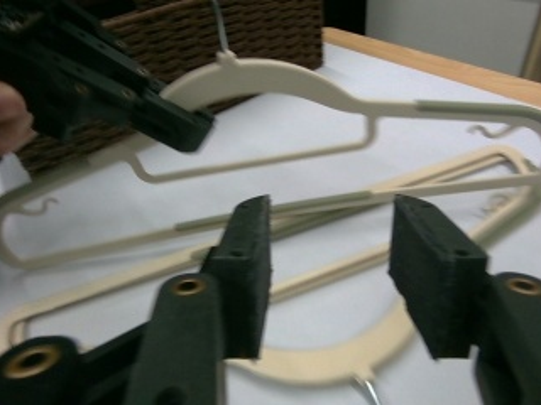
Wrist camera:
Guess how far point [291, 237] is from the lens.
278 millimetres
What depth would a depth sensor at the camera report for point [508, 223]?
249 millimetres
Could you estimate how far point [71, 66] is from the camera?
187 millimetres
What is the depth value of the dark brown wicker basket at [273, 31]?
429 millimetres
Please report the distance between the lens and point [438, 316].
73 millimetres
